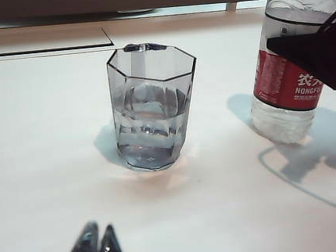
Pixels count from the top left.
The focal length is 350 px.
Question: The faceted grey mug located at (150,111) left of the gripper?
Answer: nope

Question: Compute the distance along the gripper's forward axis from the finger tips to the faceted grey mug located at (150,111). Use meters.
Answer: 0.196 meters

